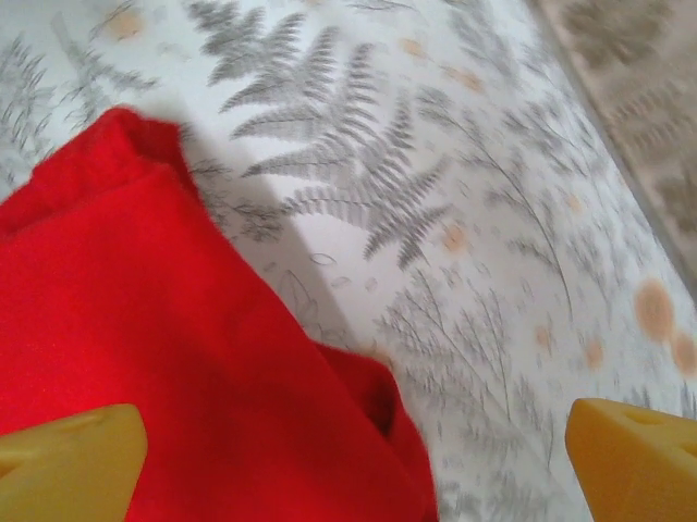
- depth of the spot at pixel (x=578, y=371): 0.247 meters.
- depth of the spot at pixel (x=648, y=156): 0.306 meters.
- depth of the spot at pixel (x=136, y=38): 0.176 meters.
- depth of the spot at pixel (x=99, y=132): 0.136 meters.
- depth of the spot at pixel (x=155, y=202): 0.128 meters.
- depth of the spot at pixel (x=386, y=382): 0.187 meters.
